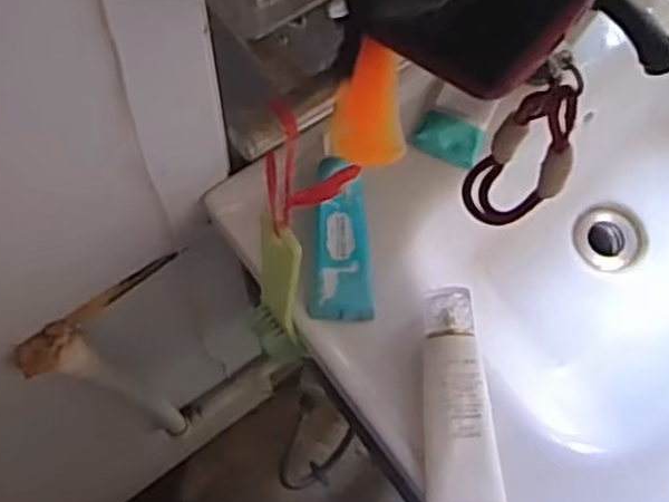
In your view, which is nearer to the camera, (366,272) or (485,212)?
(485,212)

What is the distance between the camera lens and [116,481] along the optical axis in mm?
1289

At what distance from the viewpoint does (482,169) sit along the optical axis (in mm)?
458

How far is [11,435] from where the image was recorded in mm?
1178

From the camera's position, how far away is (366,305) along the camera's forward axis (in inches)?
24.56

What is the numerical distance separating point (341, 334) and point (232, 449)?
2.734 ft

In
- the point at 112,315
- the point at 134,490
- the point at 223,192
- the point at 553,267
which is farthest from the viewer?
the point at 134,490

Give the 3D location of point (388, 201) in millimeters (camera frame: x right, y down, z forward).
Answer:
(42, -39, 649)

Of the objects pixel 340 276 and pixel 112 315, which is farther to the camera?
pixel 112 315

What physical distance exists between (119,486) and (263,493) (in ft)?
0.793

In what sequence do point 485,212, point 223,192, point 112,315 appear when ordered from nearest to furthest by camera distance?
point 485,212 < point 223,192 < point 112,315

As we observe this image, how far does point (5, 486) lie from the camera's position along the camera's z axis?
46.42 inches

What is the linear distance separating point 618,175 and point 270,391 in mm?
771

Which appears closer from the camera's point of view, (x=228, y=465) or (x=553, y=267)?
(x=553, y=267)

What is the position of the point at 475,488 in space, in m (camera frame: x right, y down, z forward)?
(0.096, 0.161, 0.573)

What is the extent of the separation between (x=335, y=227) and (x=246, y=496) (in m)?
0.886

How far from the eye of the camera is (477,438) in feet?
1.889

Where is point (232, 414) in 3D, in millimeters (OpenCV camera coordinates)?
(-171, 273, 1389)

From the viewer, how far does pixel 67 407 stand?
1.234 meters

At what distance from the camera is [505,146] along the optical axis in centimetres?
43.9

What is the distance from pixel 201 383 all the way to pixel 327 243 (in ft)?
1.805

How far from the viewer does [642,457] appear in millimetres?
606

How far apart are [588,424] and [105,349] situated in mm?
506
